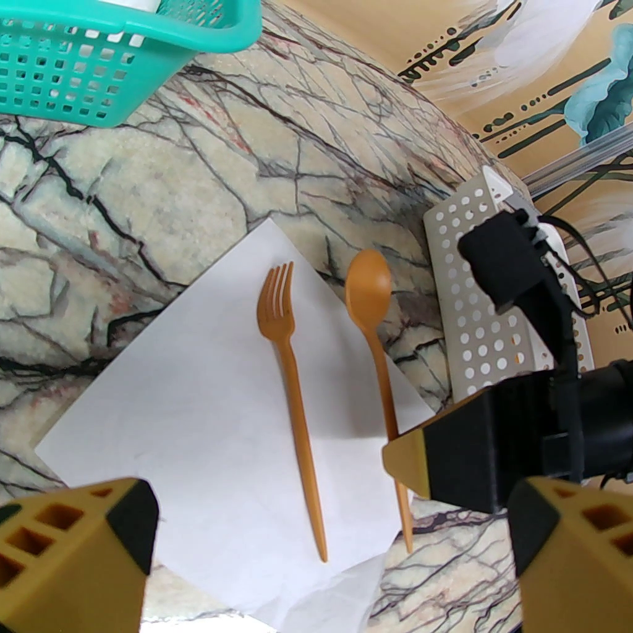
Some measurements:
Query: To keep the part of the white tray seen at x=483, y=320 in the shot while discarding one half, left or right, which half goes?
A. left
B. right
Result: A. left
Query: If you counted objects on each side of the photo's vertical midline, which side's count, left or right, would include the white paper napkin seen at x=193, y=433?
A. right
B. left
Result: B. left
